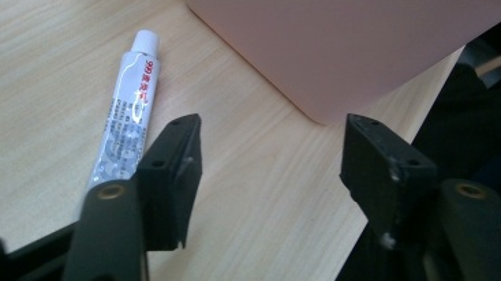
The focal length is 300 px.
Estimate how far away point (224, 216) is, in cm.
15.8
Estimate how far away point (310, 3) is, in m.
0.141
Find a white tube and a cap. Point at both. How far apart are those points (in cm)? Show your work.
White tube: at (120, 152), depth ≈ 14.3 cm
Cap: at (146, 41), depth ≈ 16.6 cm
Offset in the image plane ≈ 5.9 cm
Depth offset = 16.6 − 14.3 = 2.3 cm
Total distance = √(offset in the image plane² + depth offset²) = √(5.9² + 2.3²) = 6.3 cm
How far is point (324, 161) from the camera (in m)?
0.188
